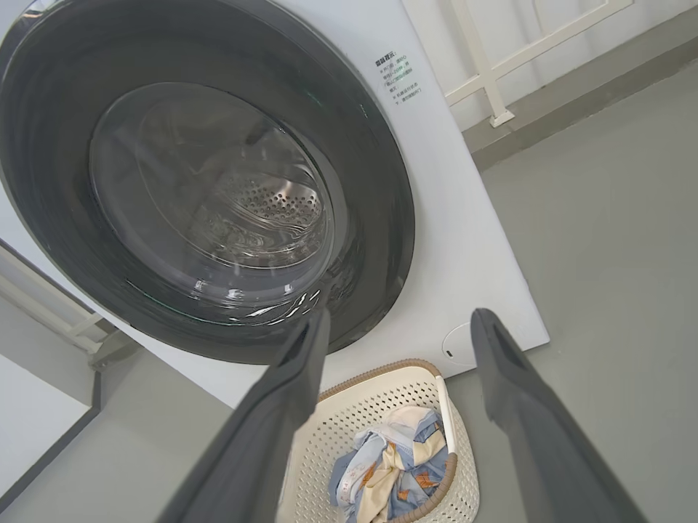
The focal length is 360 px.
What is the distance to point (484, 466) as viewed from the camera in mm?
485

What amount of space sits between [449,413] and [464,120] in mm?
1014

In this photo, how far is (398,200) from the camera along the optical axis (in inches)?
14.46

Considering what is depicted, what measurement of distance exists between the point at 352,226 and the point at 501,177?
0.76 m

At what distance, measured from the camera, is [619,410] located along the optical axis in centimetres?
43.1

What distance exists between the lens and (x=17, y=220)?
18.99 inches

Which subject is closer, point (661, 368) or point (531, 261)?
point (661, 368)

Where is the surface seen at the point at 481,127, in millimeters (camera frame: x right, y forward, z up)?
(430, 1140, 437)

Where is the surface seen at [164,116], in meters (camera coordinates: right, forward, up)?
(-0.197, 0.407, 0.156)

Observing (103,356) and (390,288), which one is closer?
(390,288)

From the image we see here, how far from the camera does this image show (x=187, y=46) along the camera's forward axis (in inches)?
12.73

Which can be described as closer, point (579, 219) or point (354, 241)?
point (354, 241)

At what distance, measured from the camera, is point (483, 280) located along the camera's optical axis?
1.558ft

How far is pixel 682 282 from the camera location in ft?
1.62

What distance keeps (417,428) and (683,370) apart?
0.36m

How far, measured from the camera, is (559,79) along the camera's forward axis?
1087 mm

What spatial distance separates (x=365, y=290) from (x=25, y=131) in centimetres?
39.2

